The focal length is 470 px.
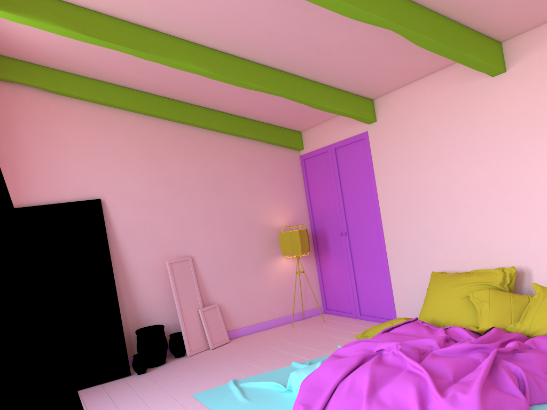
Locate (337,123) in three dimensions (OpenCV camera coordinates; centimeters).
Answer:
(92, -124, 674)

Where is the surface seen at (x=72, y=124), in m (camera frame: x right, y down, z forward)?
(-2.57, -1.11, 6.06)

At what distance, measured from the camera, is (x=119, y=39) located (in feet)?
15.0

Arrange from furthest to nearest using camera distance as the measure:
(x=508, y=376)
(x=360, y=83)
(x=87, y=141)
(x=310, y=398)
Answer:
(x=87, y=141), (x=360, y=83), (x=310, y=398), (x=508, y=376)

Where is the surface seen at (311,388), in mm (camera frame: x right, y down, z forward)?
(294, 1373, 3643)

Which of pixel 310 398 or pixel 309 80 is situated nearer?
pixel 310 398

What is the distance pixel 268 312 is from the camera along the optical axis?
7149mm

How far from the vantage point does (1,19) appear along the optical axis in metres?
4.78

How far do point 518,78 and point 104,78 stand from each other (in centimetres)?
474

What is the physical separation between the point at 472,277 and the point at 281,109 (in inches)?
134

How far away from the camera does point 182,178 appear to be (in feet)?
22.0

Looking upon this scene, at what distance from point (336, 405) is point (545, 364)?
1429mm

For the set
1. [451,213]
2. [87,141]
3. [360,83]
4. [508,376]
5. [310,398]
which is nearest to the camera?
[508,376]

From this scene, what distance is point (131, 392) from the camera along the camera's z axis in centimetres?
506

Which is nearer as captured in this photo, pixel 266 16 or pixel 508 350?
pixel 508 350

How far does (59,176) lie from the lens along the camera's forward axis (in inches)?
233

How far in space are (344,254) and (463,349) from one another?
11.3 feet

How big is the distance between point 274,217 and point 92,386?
11.2ft

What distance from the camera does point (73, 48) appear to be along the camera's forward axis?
5.30 meters

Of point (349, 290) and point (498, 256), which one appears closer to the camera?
point (498, 256)

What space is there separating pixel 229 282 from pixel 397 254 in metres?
2.42

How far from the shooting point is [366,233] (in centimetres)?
651

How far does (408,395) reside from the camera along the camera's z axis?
10.0 ft
